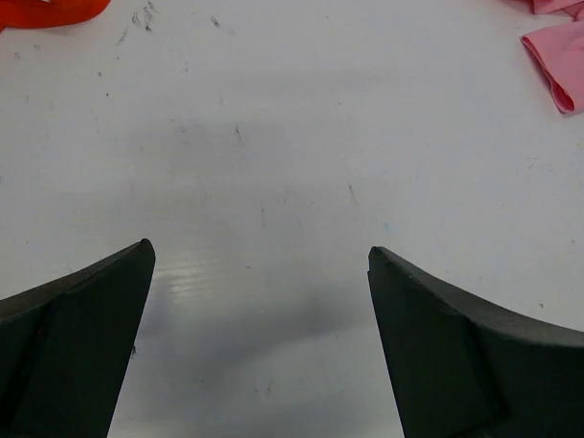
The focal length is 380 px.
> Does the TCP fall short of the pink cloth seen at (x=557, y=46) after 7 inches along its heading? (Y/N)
Y.
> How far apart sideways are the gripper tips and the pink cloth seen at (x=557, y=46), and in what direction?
26.1 centimeters to the right.
